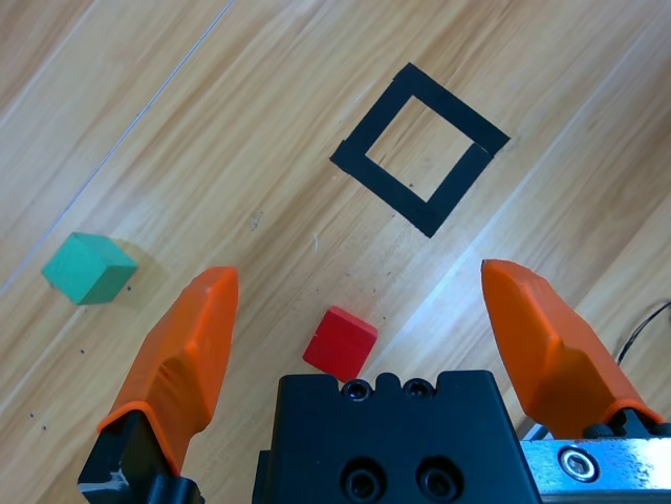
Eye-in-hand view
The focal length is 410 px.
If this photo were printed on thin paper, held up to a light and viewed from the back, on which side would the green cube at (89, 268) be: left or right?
right

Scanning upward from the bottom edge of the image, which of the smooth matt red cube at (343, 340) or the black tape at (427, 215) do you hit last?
the black tape

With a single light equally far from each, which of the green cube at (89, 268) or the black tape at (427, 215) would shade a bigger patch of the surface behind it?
the black tape

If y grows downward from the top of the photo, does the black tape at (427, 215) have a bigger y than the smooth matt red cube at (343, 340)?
no

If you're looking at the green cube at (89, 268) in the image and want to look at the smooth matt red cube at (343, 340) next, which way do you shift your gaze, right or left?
right

